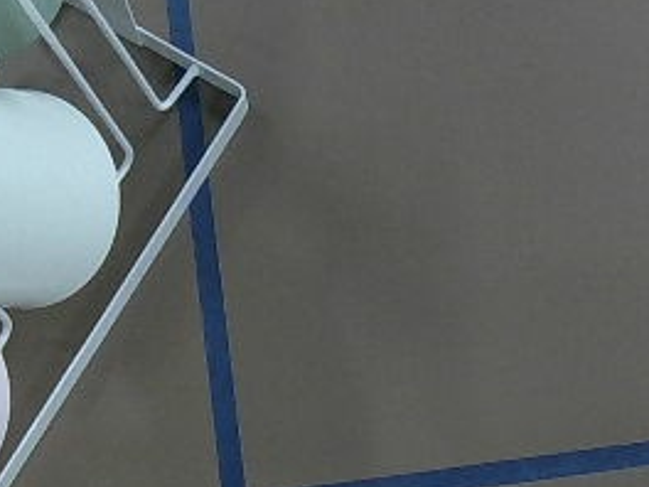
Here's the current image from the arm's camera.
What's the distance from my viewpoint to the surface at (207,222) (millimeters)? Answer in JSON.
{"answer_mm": 490}
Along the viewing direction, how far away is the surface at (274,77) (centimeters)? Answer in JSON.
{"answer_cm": 50.9}
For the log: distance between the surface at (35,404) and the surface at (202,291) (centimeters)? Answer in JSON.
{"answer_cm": 8.3}
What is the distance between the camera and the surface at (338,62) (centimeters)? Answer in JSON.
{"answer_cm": 51.0}
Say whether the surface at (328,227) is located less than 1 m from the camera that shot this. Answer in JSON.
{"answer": true}
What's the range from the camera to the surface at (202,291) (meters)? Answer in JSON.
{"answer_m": 0.481}
